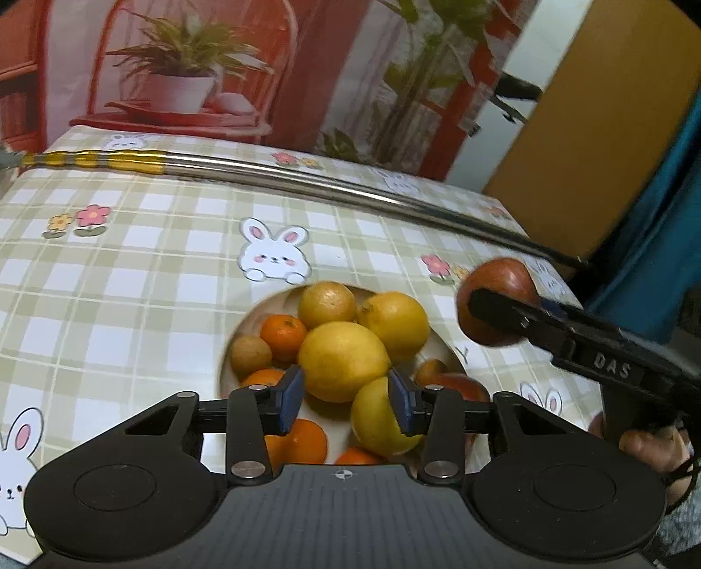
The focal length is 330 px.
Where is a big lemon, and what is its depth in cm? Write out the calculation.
Location: (341, 356)
Opposite edges: (315, 328), (360, 387)
Size in pixels = √((360 − 315)² + (387 − 328)²) = 74 px
Real size ≈ 4.9 cm
Distance = focal length × real size ÷ size in pixels = 330 × 4.9 ÷ 74 = 21.9 cm
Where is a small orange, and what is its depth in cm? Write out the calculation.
Location: (283, 332)
Opposite edges: (273, 356), (290, 315)
Size in pixels = √((290 − 273)² + (356 − 315)²) = 44 px
Real size ≈ 3.2 cm
Distance = focal length × real size ÷ size in pixels = 330 × 3.2 ÷ 44 = 24.0 cm
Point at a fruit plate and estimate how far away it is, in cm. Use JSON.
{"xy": [332, 417], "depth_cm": 22.3}
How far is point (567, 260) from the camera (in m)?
0.591
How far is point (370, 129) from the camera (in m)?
0.708
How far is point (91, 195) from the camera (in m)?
0.281
